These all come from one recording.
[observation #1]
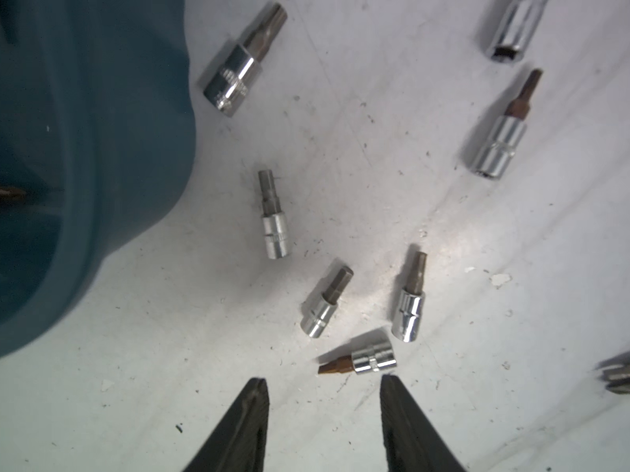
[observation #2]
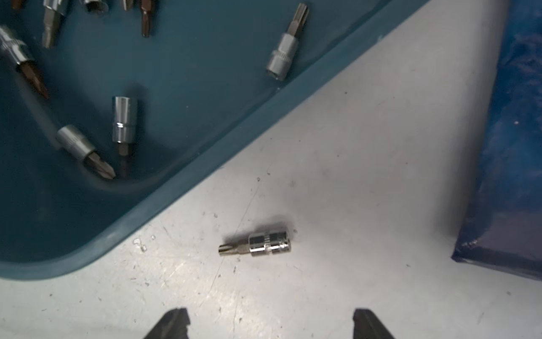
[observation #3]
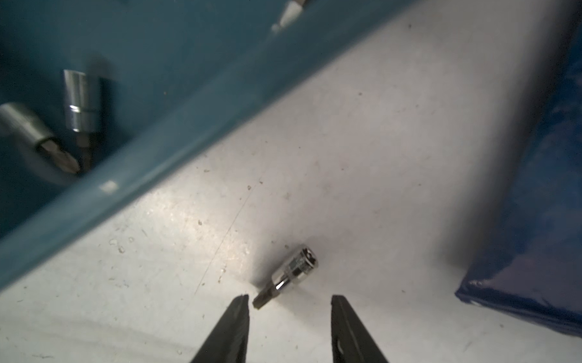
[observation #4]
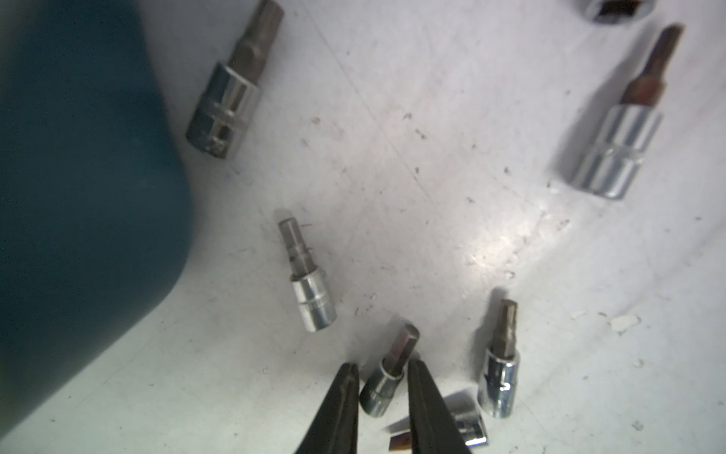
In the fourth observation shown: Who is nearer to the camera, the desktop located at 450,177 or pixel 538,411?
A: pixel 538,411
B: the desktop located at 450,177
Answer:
B
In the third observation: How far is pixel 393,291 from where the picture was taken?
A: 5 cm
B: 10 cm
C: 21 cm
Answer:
B
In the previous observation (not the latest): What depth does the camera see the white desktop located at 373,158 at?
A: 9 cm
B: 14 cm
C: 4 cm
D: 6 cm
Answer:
A
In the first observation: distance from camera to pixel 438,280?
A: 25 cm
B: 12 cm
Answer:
B
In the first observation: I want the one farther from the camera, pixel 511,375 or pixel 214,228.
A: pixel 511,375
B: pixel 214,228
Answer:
A
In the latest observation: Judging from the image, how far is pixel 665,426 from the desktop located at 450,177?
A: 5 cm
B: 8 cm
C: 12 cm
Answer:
C
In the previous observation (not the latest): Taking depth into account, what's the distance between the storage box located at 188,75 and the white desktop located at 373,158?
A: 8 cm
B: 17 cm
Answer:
A
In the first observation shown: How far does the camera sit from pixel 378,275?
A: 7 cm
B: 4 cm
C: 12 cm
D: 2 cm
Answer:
C
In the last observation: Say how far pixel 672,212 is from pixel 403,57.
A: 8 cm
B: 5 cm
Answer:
A
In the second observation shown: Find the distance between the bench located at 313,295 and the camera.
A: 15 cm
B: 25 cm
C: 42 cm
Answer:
A
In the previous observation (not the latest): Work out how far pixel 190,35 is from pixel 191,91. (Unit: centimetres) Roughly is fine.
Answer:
2 cm
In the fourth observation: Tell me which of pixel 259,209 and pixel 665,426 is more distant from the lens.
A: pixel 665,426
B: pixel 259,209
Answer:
A
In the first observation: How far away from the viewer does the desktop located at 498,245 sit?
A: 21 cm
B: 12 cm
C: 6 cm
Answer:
B
